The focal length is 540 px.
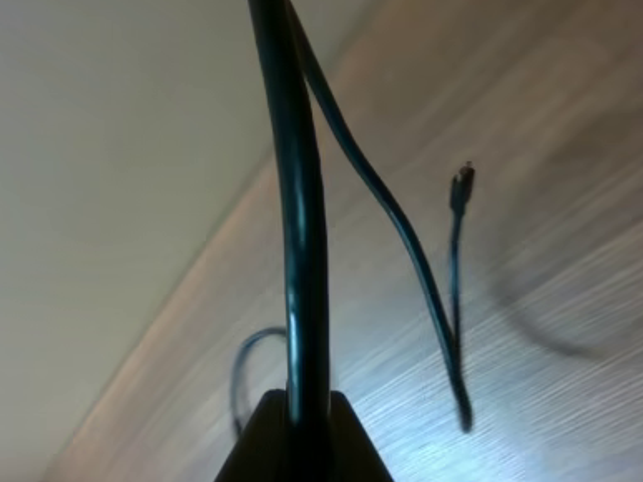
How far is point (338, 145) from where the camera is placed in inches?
17.26

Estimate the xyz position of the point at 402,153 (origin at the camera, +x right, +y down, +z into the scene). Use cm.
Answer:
(5.9, -6.3, 38.9)

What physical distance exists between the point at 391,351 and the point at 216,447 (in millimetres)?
264

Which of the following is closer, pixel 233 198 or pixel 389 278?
pixel 389 278

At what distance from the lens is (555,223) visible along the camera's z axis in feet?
1.006

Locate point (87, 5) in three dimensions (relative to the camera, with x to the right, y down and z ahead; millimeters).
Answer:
(-149, -149, 331)

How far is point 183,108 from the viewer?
1.413 ft

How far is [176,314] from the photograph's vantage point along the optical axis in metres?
0.632

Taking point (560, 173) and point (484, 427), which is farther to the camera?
point (484, 427)

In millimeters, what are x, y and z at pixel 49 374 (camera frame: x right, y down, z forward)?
(-356, 174, 697)

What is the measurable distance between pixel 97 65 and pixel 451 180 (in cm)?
25.6

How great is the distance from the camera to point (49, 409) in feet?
2.572

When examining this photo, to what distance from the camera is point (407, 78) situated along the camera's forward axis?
0.387 meters

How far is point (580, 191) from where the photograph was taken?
11.69 inches

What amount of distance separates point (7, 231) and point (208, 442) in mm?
292

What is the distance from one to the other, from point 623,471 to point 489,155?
186 millimetres

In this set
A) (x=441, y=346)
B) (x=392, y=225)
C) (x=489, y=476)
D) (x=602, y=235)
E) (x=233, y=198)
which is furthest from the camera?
(x=233, y=198)

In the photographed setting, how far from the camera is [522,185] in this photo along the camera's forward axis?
1.054ft

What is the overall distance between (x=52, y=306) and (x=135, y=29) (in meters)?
0.352

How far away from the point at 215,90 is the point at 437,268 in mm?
224

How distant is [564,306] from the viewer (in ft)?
0.991

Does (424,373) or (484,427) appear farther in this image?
(424,373)

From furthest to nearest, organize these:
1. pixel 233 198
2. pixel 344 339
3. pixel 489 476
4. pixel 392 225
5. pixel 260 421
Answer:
1. pixel 233 198
2. pixel 344 339
3. pixel 392 225
4. pixel 489 476
5. pixel 260 421
